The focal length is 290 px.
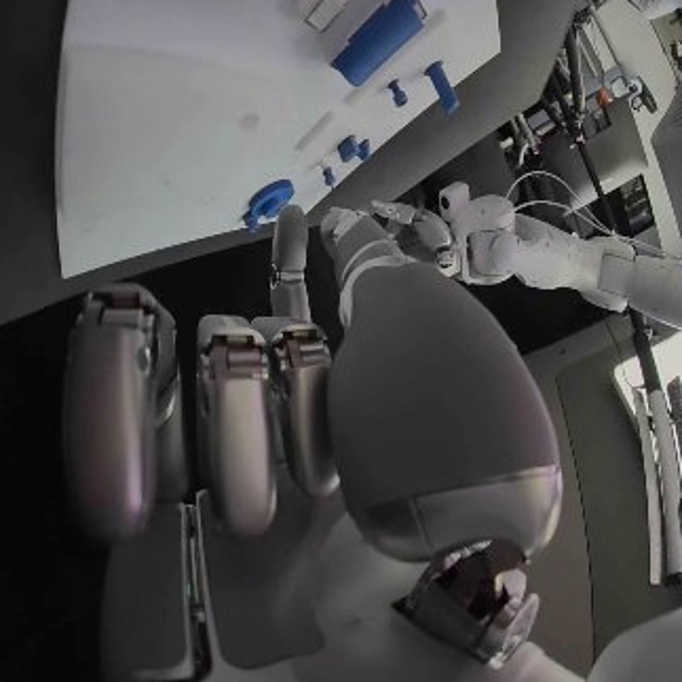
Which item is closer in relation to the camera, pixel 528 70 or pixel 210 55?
pixel 210 55

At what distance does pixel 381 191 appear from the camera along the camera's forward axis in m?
0.622

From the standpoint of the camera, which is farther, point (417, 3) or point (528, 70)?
point (528, 70)

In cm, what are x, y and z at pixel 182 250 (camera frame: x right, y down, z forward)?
(-20.2, -8.7, 31.8)

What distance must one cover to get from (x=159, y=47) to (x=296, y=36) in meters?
0.084

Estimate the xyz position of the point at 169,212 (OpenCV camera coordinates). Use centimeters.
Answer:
(-15.9, -9.1, 22.2)

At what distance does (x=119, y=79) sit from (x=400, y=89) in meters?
0.231

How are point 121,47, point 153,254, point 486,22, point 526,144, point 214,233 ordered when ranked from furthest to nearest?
point 526,144
point 214,233
point 153,254
point 486,22
point 121,47

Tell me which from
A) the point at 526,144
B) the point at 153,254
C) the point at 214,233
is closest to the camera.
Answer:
the point at 153,254

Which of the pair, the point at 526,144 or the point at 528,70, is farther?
the point at 526,144

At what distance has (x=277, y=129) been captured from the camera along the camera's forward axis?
20.9 cm

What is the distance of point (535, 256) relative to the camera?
41.3 cm

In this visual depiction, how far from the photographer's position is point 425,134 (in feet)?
1.404

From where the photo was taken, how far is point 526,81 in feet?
1.248

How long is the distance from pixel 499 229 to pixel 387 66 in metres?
0.316

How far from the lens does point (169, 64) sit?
0.327 feet

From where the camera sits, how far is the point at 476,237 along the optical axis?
0.425m

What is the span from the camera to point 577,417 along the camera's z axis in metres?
1.879

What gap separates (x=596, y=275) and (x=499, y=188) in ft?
3.375

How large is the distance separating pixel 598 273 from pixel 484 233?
0.938ft

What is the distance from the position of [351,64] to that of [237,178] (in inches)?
5.70

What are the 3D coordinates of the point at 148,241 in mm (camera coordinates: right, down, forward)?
(-202, -77, 248)

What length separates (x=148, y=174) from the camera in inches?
6.00
